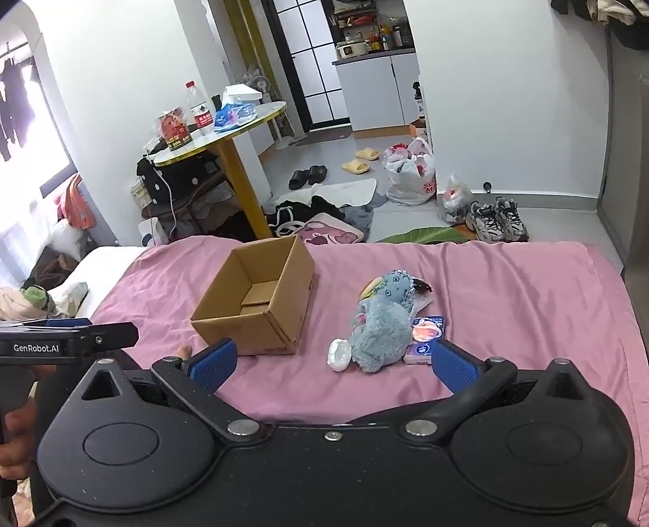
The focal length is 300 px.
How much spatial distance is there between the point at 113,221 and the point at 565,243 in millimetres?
2081

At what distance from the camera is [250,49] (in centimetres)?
252.5

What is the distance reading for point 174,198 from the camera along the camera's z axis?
1373 mm

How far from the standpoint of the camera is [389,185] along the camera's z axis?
1521mm

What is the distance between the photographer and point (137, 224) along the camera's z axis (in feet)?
5.032

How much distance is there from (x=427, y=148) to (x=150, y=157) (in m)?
1.416

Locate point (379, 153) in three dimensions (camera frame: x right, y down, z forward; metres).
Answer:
(0.338, -0.845, 2.108)

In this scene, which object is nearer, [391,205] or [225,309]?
[225,309]

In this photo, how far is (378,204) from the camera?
5.340ft

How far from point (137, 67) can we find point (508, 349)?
1.964 m

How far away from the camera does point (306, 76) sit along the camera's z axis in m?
2.727

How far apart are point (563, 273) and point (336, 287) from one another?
41.5 cm

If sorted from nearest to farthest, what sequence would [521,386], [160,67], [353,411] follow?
[521,386], [353,411], [160,67]

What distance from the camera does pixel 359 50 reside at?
80.15 inches

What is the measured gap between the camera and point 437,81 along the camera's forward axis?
1.105m

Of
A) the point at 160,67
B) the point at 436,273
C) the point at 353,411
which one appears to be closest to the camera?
the point at 353,411

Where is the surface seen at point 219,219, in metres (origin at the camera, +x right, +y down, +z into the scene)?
(-0.682, -0.289, 1.703)

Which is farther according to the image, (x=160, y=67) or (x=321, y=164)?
(x=321, y=164)

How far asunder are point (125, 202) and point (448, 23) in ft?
6.248

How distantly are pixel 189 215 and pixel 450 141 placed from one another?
53.03 inches

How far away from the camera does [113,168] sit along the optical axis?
132.2cm

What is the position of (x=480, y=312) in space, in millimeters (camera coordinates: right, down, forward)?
(221, 67, 416)

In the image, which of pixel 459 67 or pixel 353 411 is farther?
pixel 459 67
